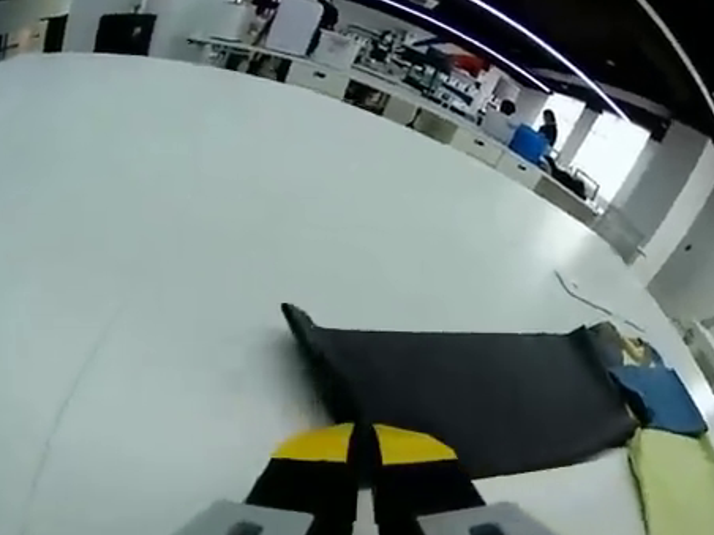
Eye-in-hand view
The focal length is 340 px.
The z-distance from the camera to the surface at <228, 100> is 20.0 inches.
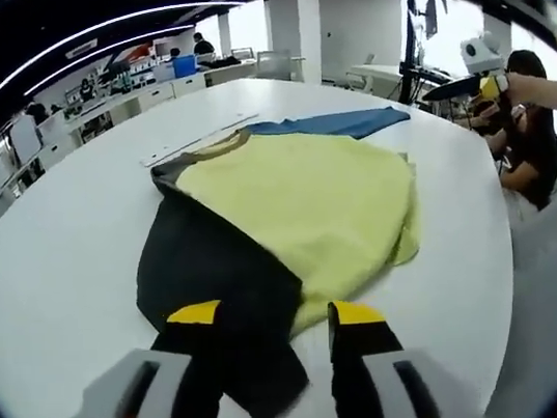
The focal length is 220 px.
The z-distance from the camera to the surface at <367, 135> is 15.2 inches.
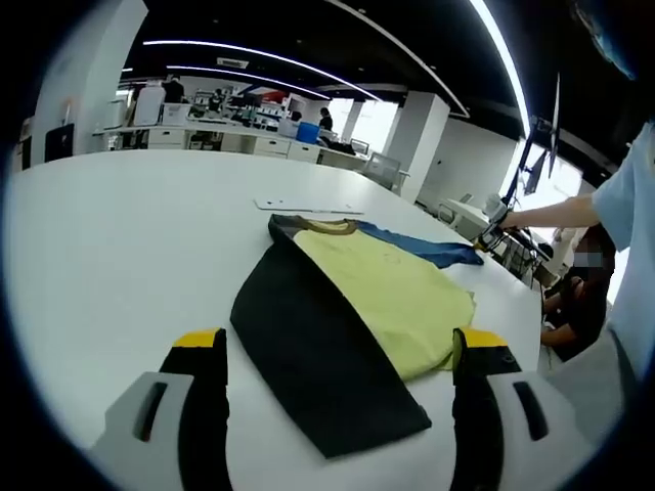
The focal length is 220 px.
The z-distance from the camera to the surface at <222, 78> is 171.6 inches.
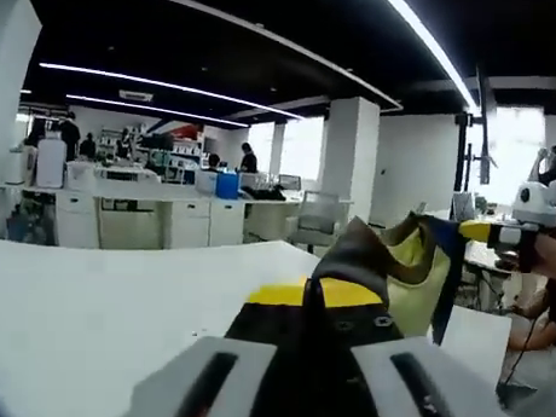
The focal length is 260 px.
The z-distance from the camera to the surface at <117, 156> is 193.3 inches.
